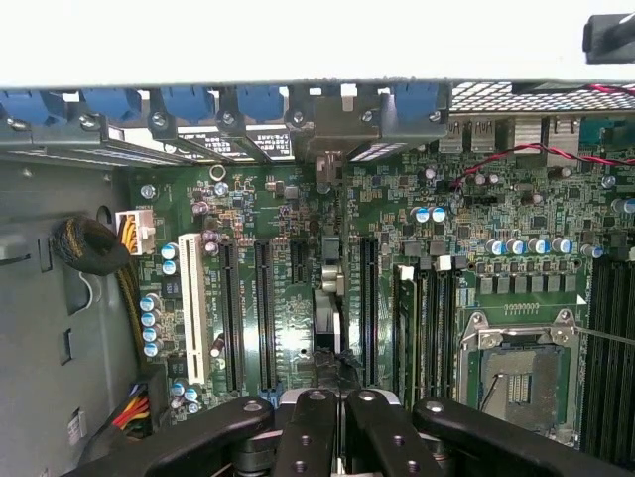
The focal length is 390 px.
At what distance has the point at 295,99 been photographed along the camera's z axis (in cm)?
11.3

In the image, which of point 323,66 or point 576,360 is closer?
point 323,66

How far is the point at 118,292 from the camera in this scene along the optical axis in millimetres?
219

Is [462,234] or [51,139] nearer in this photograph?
[51,139]

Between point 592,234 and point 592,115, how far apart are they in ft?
0.247

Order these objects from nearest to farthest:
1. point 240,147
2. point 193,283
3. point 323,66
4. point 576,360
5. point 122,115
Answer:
point 323,66 → point 122,115 → point 240,147 → point 193,283 → point 576,360

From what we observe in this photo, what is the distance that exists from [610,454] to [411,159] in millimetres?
231

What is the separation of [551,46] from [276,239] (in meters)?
0.172

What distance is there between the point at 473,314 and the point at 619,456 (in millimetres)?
138

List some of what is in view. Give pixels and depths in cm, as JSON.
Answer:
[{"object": "green motherboard", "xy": [297, 297], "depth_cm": 23.3}]

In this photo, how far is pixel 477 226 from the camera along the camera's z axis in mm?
232

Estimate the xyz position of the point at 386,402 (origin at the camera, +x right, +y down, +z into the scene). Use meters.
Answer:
(0.019, 0.043, 0.104)

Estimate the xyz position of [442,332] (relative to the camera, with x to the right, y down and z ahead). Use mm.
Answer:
(77, 54, 238)

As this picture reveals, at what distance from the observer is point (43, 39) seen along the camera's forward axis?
71 millimetres

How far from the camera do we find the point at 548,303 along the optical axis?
0.239 meters

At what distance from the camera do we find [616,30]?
0.248ft

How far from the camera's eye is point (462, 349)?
239mm

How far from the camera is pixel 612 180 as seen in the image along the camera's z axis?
0.230 m
